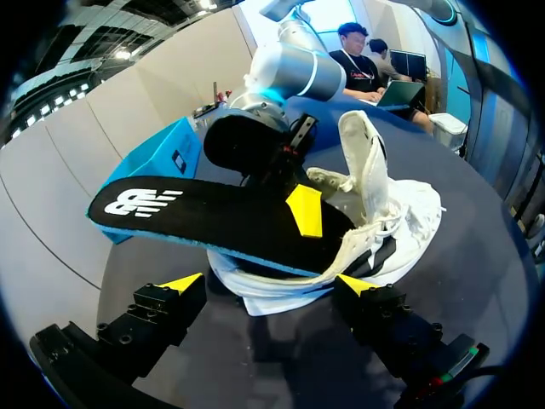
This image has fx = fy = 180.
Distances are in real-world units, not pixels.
The direct distance between the spot at pixel (x=303, y=308) and the spot at pixel (x=233, y=351) works out to ten centimetres.
Measured from the camera, the spot at pixel (x=175, y=109) is one hundred ninety-two centimetres away.
From the lens, the spot at pixel (x=271, y=345) is about sixteen centimetres away.
Between the spot at pixel (x=391, y=174) and the spot at pixel (x=233, y=351), the one closer to the camera is the spot at pixel (x=233, y=351).
Straight-line distance, the spot at pixel (x=158, y=150) to the spot at pixel (x=391, y=174): forty-six centimetres.
The distance from the spot at pixel (x=417, y=218) to the spot at pixel (x=271, y=345) is twenty centimetres.
